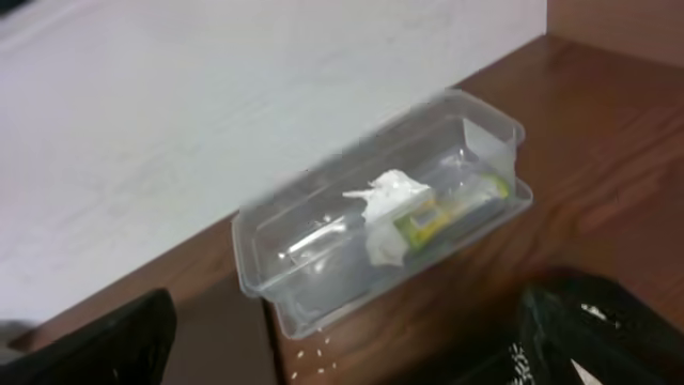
distance camera pixel (285, 141)

570 millimeters

Which object lies further away from the lens, pixel (597, 204) or pixel (184, 188)?

pixel (184, 188)

Compared with pixel (176, 355), is pixel (108, 198) farther from the camera? True or false?

true

What depth would a depth sensor at the camera report for pixel (378, 263)?

407 millimeters

Measure how far pixel (285, 141) and pixel (108, 198) are from each other.

284 millimeters

In three-dimensional space, how far apart are pixel (42, 89) and pixel (378, 263)?

467 millimeters

